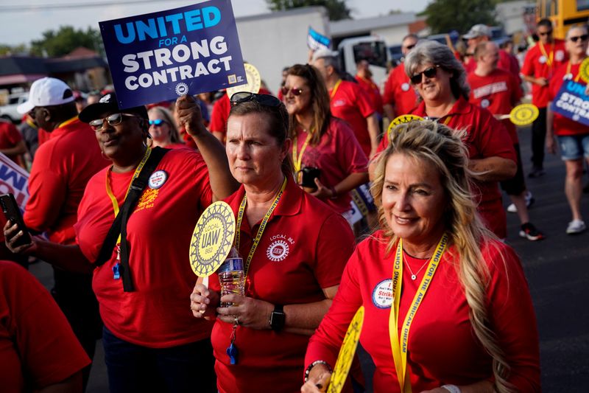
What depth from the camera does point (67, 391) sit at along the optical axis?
217 cm

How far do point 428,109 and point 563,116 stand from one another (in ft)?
12.0

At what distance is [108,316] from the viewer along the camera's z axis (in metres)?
3.16

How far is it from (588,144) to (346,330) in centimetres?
551

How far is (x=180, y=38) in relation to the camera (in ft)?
9.61

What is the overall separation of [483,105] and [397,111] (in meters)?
1.66

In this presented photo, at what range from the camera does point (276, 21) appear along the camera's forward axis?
816 inches

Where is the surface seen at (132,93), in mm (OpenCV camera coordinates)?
(-792, -505, 2969)

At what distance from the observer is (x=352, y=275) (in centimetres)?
232

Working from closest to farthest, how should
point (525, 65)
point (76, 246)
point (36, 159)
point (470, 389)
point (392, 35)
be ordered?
point (470, 389)
point (76, 246)
point (36, 159)
point (525, 65)
point (392, 35)

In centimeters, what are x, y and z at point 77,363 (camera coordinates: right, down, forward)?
(-79, 61, 220)

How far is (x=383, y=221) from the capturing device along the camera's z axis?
2.41 m

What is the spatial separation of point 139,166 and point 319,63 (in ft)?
13.2

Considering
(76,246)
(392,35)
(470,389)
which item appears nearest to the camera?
(470,389)

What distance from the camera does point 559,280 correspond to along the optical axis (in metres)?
5.64

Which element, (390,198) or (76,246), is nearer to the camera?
(390,198)

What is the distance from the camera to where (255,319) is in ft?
8.00

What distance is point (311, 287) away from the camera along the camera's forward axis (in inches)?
100

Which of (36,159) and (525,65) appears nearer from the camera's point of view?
(36,159)

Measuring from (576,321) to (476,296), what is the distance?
3.24 metres

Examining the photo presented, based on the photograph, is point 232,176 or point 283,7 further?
point 283,7

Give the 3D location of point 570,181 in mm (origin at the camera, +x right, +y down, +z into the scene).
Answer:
(3100, -174, 6809)

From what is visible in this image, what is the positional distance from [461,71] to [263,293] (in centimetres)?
218
